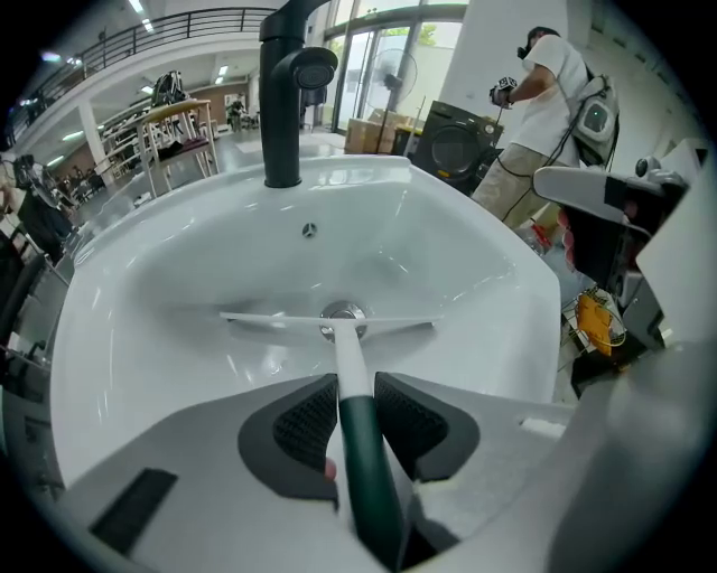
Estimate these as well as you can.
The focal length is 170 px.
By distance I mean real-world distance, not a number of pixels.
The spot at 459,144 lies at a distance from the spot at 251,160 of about 2.1 m.
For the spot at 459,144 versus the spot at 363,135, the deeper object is the spot at 363,135.
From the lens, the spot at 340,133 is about 2.9 m away.
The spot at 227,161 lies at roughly 1.4 m from the camera.
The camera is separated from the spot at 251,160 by 1.4 m.
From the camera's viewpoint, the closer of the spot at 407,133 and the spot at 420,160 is the spot at 420,160.
